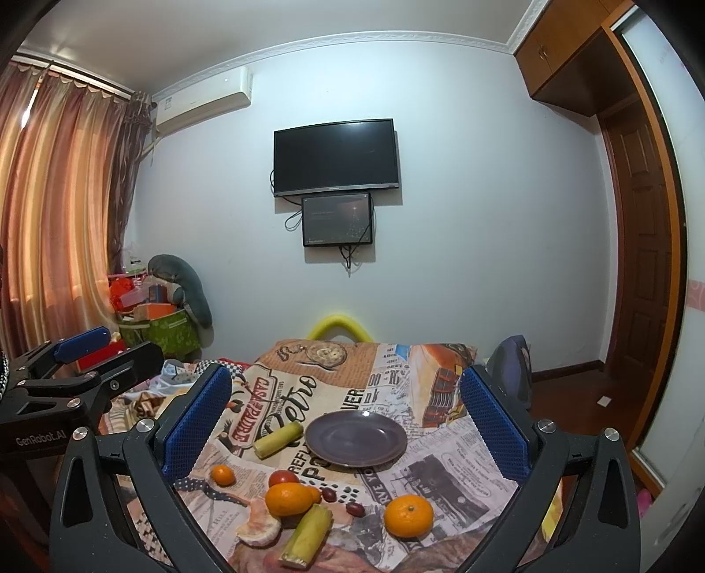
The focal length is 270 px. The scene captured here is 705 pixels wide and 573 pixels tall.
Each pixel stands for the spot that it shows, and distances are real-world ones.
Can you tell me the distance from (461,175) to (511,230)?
45.8 centimetres

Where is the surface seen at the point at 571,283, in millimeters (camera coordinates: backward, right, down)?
(-1393, 1567, -60)

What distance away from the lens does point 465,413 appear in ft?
1.736

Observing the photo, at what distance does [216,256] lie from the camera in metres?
1.665

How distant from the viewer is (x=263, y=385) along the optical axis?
676mm

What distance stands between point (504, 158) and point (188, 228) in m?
2.165

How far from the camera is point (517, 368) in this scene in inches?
50.38

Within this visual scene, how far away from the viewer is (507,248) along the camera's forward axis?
1433 millimetres

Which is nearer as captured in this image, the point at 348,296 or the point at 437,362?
the point at 437,362

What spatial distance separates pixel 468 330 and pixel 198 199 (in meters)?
1.990

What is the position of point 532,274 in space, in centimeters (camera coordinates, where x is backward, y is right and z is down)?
(-143.2, 119.6, -10.9)

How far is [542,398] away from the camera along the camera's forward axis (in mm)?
1315

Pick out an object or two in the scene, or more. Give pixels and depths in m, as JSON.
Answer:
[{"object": "orange", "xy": [409, 515], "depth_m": 0.253}, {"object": "newspaper-print cloth", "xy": [441, 467], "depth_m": 0.377}]

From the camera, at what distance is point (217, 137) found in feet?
5.094

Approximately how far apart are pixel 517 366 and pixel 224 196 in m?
2.093

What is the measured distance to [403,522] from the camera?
24.5 centimetres

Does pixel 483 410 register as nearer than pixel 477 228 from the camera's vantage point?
Yes
